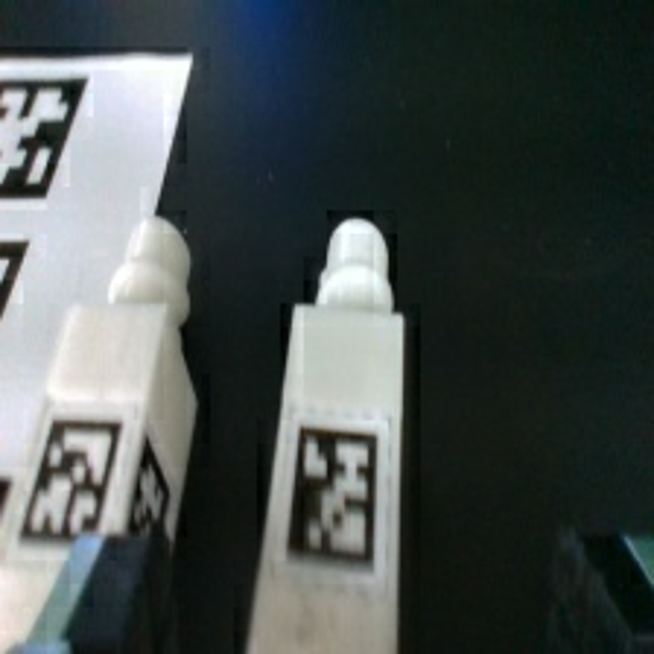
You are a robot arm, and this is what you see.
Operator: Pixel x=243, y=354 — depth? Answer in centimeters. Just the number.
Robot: 15.6
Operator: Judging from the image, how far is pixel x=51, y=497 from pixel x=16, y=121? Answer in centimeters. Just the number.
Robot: 13.9
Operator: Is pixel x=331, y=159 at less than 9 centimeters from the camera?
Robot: no
